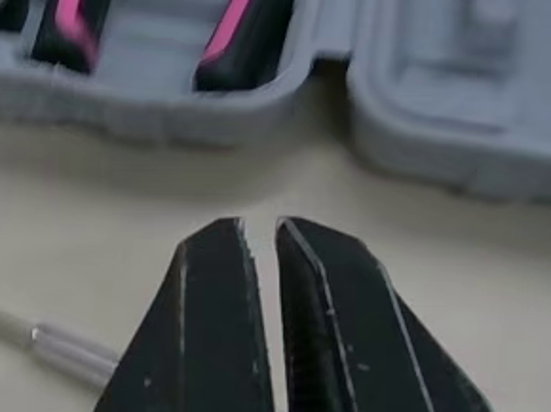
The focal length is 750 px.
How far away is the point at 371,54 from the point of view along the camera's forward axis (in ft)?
0.55

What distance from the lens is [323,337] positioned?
0.07 metres

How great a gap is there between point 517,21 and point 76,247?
0.381 feet

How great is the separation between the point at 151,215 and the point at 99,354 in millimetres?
32

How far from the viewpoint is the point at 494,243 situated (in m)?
0.15

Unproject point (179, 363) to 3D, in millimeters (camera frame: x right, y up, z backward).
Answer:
(-9, -14, -64)

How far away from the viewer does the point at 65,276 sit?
153 mm

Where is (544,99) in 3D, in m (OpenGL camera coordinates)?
(0.060, 0.024, -0.171)

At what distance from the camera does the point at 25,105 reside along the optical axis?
17.0 centimetres

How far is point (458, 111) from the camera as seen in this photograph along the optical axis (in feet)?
0.54

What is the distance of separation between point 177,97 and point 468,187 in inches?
2.60

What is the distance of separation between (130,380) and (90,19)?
0.437 feet

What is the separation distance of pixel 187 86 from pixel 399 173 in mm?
53

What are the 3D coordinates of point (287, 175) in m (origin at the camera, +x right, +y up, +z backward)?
(0.002, 0.007, -0.164)

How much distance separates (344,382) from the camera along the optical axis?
6.3cm

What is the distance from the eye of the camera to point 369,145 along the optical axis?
0.16 meters

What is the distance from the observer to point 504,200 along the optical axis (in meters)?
0.16

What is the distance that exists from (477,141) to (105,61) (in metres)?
0.09
